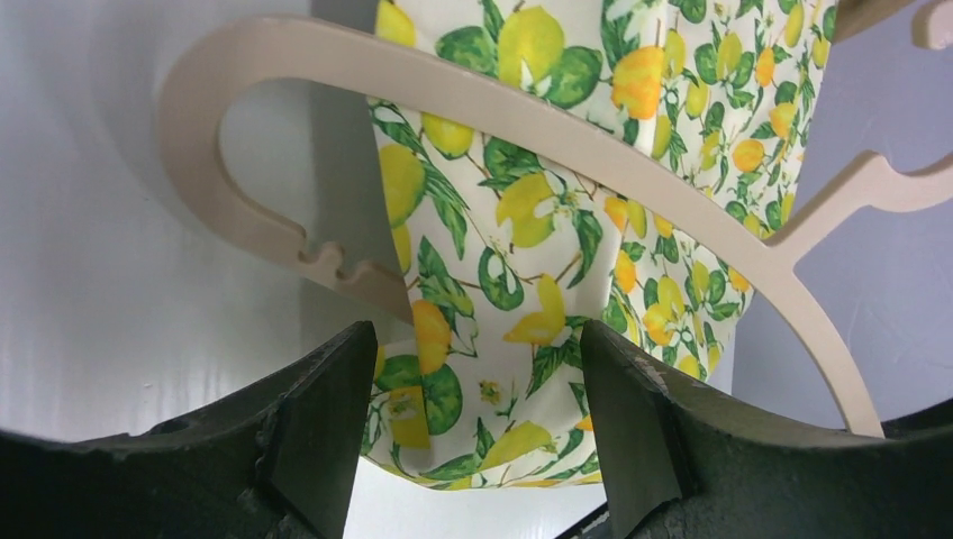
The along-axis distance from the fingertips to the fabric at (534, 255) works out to 1.6 cm.
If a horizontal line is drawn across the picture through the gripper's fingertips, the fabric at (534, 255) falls above it.
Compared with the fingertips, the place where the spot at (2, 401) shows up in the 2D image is lower.
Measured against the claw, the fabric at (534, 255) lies right.
